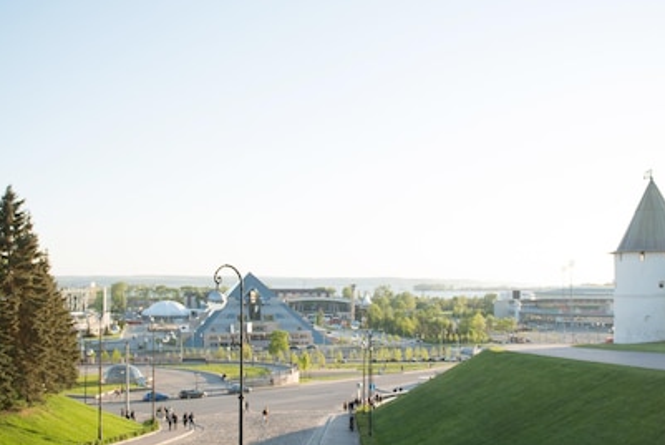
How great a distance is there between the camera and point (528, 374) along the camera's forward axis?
3331cm

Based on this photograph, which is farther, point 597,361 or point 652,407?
point 597,361

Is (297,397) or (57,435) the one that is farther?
(297,397)

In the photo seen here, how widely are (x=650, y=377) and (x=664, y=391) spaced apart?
184 centimetres

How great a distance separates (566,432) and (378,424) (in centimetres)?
2000

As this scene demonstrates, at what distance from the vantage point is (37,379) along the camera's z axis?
1446 inches

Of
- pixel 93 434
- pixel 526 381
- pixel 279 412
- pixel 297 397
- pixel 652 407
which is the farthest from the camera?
pixel 297 397

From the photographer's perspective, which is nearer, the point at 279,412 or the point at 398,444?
the point at 398,444

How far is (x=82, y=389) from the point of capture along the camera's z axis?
69439 millimetres

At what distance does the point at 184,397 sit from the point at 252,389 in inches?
333

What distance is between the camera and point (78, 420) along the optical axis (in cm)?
4011

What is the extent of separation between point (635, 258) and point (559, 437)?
33411 millimetres

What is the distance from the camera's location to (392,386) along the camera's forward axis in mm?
67428

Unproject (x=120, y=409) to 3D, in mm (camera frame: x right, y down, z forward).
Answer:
(-15971, 14066, 55248)

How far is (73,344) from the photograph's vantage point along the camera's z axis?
4443 cm

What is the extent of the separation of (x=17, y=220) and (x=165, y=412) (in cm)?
1703

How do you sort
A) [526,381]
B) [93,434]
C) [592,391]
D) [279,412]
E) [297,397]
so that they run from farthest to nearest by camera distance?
[297,397] → [279,412] → [93,434] → [526,381] → [592,391]

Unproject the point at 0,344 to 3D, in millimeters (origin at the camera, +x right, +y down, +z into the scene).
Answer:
(-15553, 5738, 34665)

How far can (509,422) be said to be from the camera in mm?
27014

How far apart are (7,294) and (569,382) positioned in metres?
28.2

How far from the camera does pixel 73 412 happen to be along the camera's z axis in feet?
137

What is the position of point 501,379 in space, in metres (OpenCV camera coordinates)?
(8.12, 7.53, 35.10)

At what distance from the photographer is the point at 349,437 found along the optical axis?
3935cm
